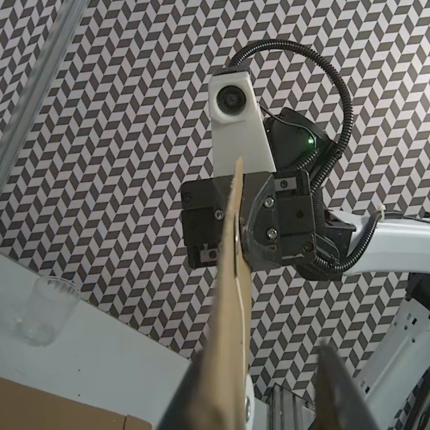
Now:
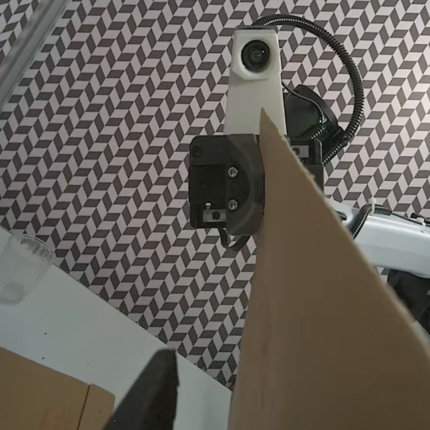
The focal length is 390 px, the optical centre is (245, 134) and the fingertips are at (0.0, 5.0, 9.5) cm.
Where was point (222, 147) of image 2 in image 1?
[208, 192]
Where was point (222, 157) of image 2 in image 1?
[209, 201]
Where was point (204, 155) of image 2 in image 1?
[194, 199]
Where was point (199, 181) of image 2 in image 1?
[192, 224]
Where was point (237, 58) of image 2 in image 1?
[213, 104]
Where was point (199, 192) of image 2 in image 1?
[193, 235]
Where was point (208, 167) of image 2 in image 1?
[198, 210]
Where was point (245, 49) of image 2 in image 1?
[220, 95]
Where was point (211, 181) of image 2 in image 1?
[203, 223]
